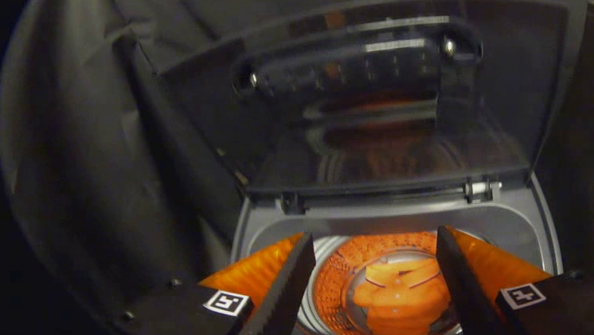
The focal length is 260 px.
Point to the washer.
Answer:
(533,219)

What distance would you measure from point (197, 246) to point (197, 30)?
1.948ft

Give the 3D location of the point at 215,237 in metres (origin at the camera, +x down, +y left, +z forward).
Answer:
(0.196, 0.208, 0.581)

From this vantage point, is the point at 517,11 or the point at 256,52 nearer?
the point at 517,11

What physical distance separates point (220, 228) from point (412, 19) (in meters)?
0.633

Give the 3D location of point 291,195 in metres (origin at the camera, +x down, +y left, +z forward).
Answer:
(0.045, 0.010, 0.355)

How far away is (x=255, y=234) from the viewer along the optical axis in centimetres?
34.9

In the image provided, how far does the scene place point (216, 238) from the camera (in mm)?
583

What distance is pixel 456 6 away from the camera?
0.380 feet

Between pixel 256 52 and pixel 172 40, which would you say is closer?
pixel 256 52

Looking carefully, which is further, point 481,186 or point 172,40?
point 172,40

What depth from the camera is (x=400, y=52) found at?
0.159 metres

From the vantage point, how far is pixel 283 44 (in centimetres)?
18.0

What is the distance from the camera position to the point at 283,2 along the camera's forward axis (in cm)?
44.6

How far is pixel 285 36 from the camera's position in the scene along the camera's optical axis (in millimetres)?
174

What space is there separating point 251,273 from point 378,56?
0.182 m

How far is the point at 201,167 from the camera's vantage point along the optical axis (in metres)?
0.707

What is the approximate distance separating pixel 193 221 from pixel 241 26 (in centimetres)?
52.6
